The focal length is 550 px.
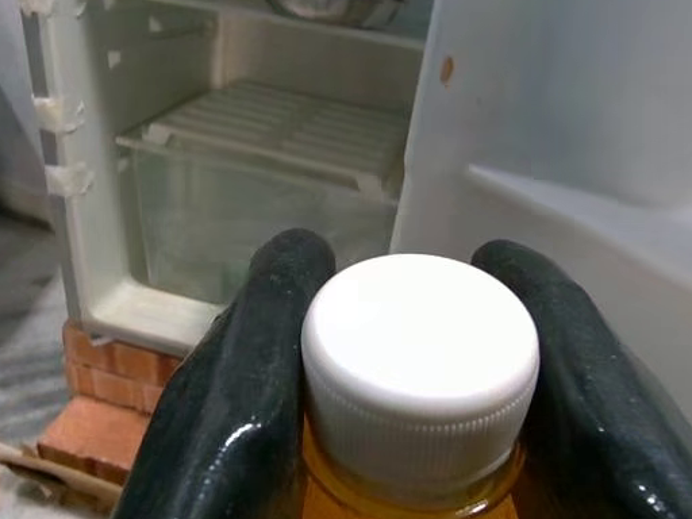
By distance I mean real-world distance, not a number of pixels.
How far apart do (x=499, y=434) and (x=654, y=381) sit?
0.019 metres

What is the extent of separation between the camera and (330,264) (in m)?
0.086

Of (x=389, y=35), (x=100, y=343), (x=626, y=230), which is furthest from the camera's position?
(x=100, y=343)

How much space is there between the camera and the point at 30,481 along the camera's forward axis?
0.807m

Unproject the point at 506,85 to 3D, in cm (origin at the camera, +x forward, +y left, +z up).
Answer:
(35.0, -10.4, 11.3)

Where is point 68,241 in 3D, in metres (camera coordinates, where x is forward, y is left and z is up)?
(0.671, 0.335, 0.023)

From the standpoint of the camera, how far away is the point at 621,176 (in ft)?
1.086

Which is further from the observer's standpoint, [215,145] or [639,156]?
[215,145]

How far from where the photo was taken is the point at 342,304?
6.9 cm

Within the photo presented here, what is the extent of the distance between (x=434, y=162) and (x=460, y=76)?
58 millimetres

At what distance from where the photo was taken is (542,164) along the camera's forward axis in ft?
1.157

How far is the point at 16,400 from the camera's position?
0.902 meters

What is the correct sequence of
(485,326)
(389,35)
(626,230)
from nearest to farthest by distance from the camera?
(485,326), (626,230), (389,35)

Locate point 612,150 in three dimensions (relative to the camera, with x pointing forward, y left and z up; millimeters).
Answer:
(332, -165, 67)

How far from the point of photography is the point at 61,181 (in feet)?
2.041

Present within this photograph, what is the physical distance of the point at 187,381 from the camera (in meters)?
0.062

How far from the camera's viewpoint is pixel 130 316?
755mm

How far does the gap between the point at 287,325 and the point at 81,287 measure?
28.64 inches

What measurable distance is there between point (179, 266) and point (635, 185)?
0.608 meters

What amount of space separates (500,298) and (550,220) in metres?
0.274

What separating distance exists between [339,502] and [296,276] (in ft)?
0.095

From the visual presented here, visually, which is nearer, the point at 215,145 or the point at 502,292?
the point at 502,292

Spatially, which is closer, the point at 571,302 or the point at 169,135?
the point at 571,302
